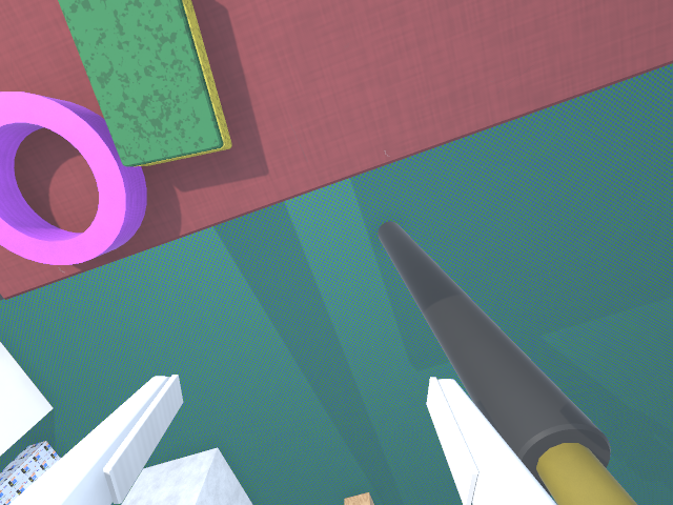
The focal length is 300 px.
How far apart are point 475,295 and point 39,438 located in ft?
6.891

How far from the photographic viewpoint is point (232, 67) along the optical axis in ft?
0.653

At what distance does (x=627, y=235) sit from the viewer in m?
1.160

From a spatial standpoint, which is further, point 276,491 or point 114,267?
point 276,491

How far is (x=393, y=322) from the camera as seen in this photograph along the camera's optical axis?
1.261 metres

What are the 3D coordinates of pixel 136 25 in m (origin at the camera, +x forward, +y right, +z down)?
(0.171, -0.113, -0.128)

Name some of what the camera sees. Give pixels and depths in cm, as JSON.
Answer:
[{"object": "sponge", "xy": [149, 77], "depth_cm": 17.8}]

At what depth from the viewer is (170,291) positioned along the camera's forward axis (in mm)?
1206

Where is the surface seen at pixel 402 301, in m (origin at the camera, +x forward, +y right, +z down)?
(1.232, 0.269, 0.200)

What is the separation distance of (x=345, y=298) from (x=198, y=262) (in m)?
0.594

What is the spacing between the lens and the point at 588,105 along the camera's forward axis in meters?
1.021

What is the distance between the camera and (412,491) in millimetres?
1562

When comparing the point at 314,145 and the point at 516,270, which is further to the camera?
the point at 516,270

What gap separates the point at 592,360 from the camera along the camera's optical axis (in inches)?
52.43

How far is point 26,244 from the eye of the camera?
20.9 centimetres

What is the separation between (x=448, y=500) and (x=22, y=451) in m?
2.091

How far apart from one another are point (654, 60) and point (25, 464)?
2207mm

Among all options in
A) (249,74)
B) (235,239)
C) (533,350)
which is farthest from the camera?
(533,350)
